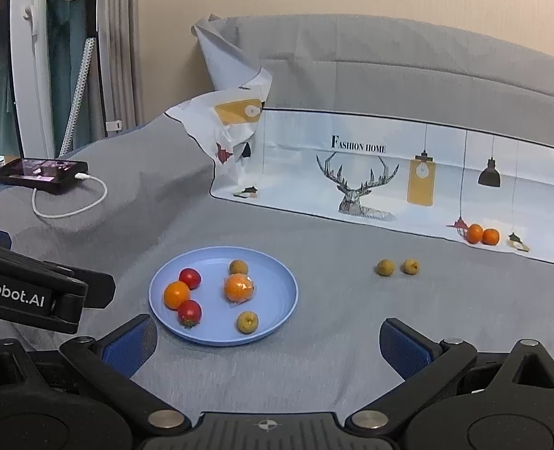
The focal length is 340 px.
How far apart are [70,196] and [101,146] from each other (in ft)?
0.471

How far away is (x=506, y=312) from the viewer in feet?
1.426

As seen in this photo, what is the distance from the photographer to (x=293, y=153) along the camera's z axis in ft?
2.657

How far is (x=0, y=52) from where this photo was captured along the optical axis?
119.5cm

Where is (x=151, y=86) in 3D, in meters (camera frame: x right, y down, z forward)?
(-0.433, -0.489, 1.087)

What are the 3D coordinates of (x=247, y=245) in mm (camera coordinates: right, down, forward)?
(-50, 35, 584)

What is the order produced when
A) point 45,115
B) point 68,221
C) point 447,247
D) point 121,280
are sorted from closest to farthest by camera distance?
point 68,221
point 121,280
point 447,247
point 45,115

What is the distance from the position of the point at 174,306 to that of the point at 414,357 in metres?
0.368

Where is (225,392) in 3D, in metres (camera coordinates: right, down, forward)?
(-0.053, 0.172, 0.325)

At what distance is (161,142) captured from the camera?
0.597 metres

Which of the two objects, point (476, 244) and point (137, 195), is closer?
point (137, 195)

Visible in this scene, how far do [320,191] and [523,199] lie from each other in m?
0.486

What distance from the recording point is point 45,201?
367 millimetres

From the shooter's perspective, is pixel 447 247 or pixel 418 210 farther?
pixel 418 210

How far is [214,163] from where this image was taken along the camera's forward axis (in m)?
0.693

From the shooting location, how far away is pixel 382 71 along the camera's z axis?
0.701 metres

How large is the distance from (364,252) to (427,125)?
0.350m

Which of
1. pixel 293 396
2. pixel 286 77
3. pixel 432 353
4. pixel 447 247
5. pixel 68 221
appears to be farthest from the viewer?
pixel 286 77

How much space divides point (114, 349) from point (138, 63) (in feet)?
3.955

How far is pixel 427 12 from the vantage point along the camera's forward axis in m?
0.721

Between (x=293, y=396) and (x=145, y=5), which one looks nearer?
(x=293, y=396)

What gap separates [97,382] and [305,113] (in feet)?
2.553

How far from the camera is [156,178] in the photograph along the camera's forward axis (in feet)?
1.768
